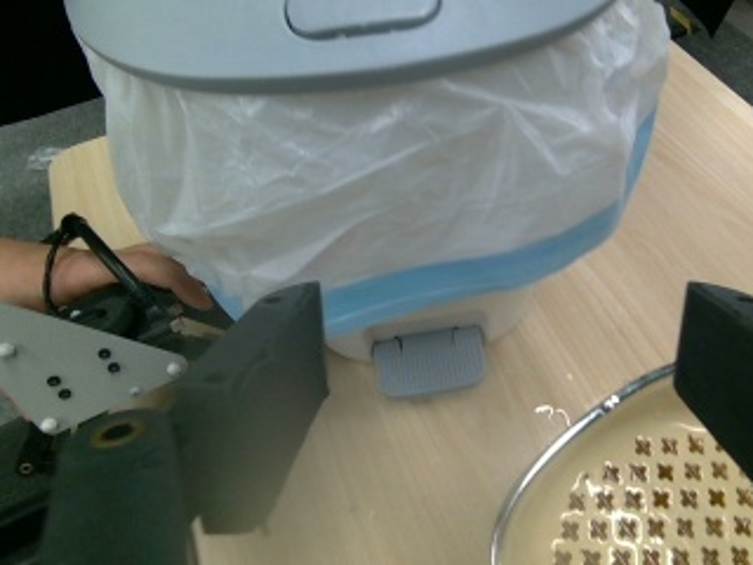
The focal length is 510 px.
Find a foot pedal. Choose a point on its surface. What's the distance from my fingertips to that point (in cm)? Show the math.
Where the fingertips would meet: at (496, 311), depth ≈ 11.2 cm
Foot pedal: at (429, 359), depth ≈ 31.7 cm
Forward = object depth - fingertip depth = 31.7 - 11.2 = 20.5 cm
Right of the fingertips ≈ -2.5 cm
Down from the fingertips ≈ 4.1 cm
Distance = √(forward² + right² + down²) = √(20.5² + (-2.5)² + 4.1²) = 21.1 cm
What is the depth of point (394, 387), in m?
0.309
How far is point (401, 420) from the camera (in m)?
0.328
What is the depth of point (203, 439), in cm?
6.6
